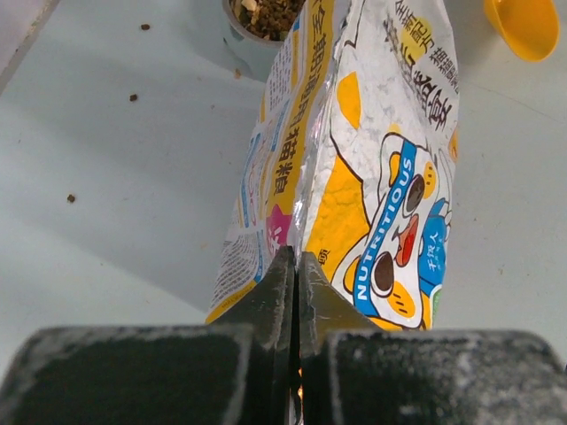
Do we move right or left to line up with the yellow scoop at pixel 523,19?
Right.

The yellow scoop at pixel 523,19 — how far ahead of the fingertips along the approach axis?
~33.5 cm.

